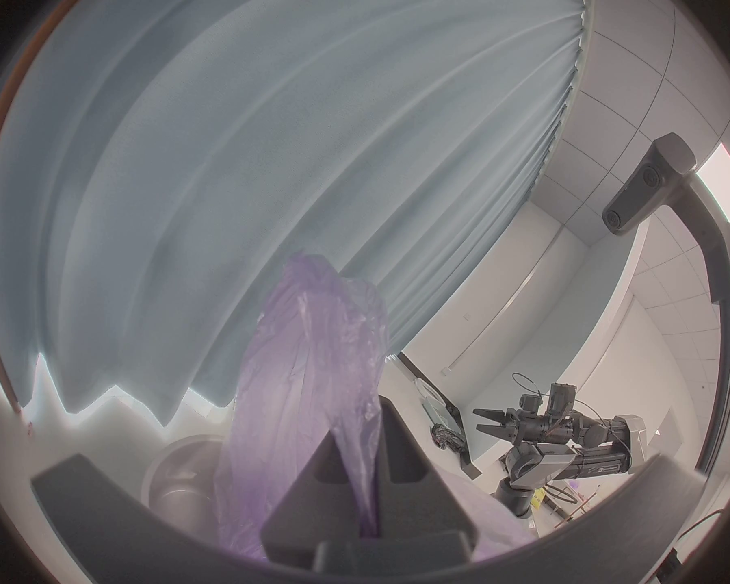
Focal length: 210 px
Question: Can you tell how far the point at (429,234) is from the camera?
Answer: about 0.70 m

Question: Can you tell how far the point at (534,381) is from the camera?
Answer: about 1.39 m

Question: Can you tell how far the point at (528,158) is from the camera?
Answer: about 1.01 m

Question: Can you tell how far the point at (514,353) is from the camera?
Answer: about 2.07 m

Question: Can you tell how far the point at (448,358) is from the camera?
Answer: about 2.30 m

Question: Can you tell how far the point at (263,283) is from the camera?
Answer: about 0.38 m

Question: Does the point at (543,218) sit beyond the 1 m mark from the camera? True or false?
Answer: true

